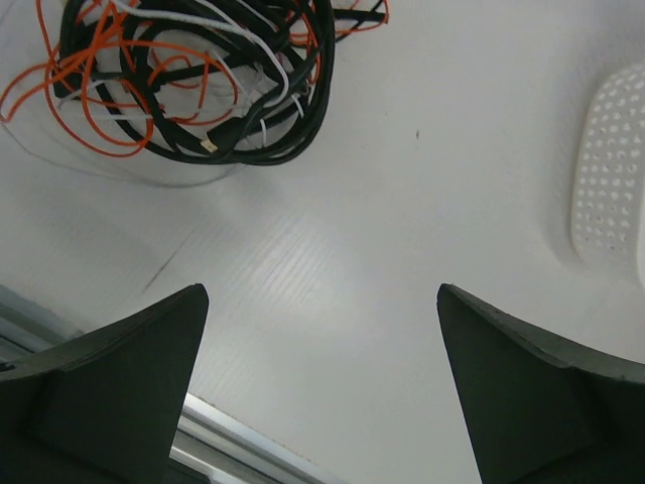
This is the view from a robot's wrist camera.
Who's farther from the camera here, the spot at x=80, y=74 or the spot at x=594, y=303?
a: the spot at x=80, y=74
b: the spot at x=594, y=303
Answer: b
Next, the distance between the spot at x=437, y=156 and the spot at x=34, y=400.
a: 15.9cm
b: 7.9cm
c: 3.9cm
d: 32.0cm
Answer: d
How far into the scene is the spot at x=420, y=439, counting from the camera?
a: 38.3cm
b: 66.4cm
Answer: a
